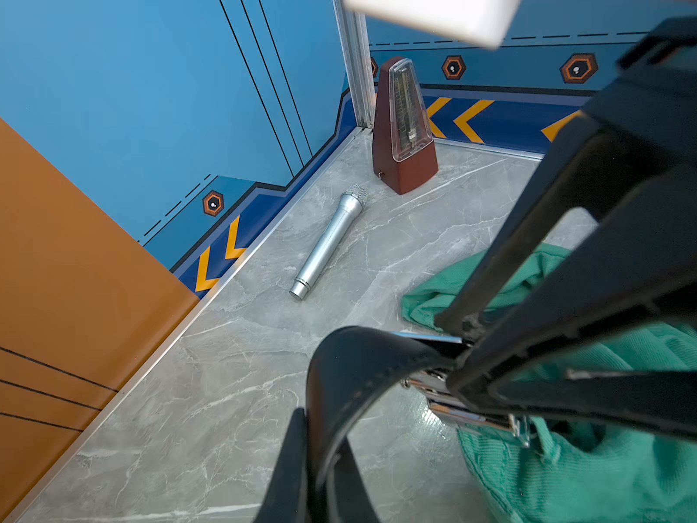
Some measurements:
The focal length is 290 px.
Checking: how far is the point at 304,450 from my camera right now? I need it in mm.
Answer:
75 mm.
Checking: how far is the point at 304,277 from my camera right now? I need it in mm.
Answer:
484 mm.
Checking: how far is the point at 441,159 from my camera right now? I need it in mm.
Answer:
617 mm.
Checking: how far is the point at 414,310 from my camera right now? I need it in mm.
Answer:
428 mm.
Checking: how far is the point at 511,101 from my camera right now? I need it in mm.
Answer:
594 mm.
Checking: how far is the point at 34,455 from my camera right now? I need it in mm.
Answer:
409 mm.
